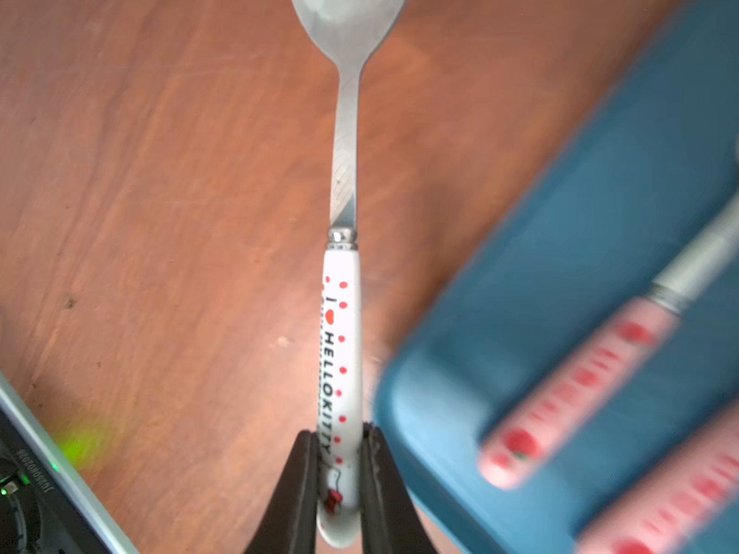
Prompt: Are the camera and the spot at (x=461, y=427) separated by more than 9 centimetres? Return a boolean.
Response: True

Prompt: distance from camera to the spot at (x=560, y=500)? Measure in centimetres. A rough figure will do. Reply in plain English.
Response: The z-distance from the camera to the spot at (x=560, y=500) is 13 centimetres.

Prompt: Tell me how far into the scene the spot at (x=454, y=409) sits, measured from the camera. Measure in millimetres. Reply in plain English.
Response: The distance between the lens and the spot at (x=454, y=409) is 133 millimetres.

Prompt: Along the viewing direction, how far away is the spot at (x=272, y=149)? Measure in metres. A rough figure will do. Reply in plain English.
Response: The depth of the spot at (x=272, y=149) is 0.14 metres.

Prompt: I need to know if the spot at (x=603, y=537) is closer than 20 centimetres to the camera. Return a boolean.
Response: True

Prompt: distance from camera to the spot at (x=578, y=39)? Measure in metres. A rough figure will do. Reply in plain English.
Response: From where the picture was taken, the spot at (x=578, y=39) is about 0.12 metres away.

